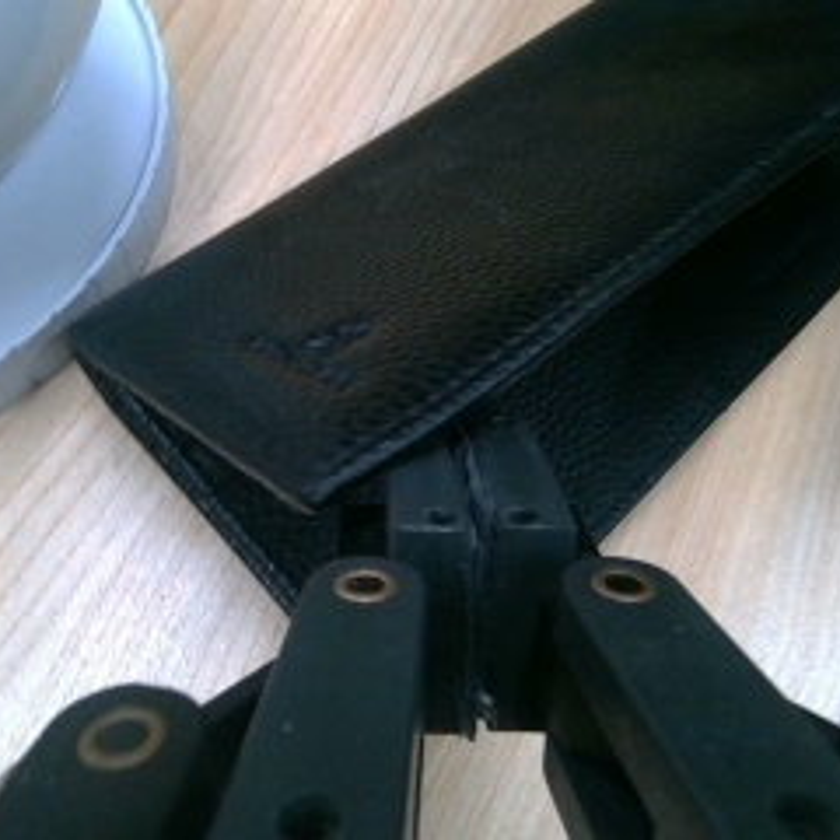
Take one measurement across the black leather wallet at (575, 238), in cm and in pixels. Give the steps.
Physical size ≈ 9.0 cm
Edges: (478, 78), (695, 433)
Apparent size = √((695 − 478)² + (433 − 78)²) = 416 px
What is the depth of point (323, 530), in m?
0.12
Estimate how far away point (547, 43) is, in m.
0.17
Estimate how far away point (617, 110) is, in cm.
14.1
